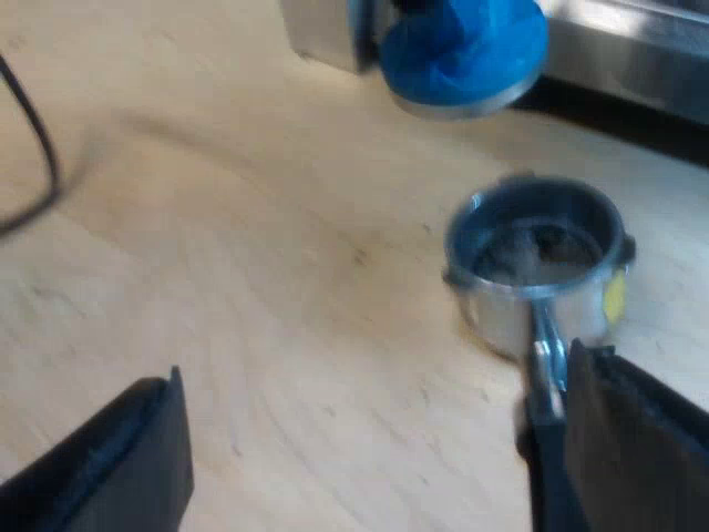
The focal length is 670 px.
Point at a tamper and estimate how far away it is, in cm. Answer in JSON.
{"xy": [465, 50], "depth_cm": 19.1}
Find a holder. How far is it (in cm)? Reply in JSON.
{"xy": [543, 266], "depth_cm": 24.9}
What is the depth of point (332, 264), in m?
0.29
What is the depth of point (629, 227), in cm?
27.8
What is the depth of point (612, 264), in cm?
21.6
